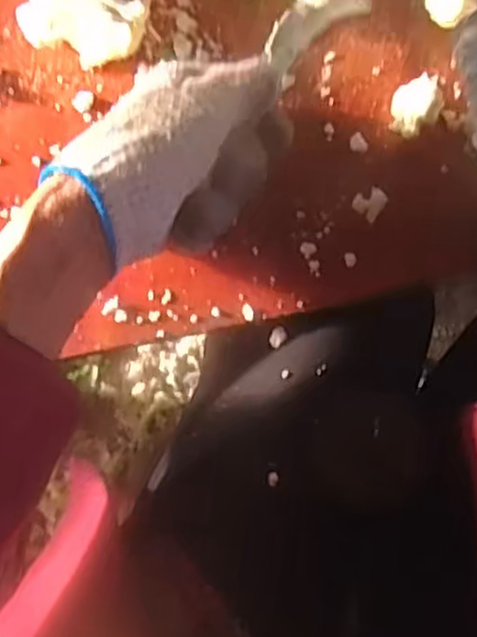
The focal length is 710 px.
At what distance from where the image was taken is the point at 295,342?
384 millimetres

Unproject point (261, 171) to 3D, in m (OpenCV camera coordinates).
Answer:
(0.012, -0.075, 0.366)

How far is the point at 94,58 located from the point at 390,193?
0.593 ft

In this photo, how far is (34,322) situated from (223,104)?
0.13 metres

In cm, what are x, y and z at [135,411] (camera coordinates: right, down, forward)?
(-10.8, 9.8, 73.8)

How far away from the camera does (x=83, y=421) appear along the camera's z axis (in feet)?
2.38

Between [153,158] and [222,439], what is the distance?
15.6 cm

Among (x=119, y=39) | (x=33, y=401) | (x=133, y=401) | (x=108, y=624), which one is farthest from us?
(x=133, y=401)

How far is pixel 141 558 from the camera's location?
35.7 centimetres

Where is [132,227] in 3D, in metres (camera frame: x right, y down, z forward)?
(-0.047, -0.041, 0.317)

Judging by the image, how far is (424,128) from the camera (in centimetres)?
40.1

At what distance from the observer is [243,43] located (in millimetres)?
416

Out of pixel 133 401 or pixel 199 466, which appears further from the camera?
pixel 133 401

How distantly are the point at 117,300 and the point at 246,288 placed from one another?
70 mm

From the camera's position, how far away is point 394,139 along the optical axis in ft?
1.31

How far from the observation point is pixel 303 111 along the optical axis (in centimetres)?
40.4

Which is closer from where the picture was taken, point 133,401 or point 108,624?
point 108,624

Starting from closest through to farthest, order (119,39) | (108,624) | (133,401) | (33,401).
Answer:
1. (33,401)
2. (108,624)
3. (119,39)
4. (133,401)

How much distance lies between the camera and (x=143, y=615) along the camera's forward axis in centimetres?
34.5

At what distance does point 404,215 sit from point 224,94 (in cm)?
12.5

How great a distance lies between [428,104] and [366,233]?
76mm

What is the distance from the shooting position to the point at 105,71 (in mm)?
412

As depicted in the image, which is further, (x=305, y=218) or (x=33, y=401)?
(x=305, y=218)
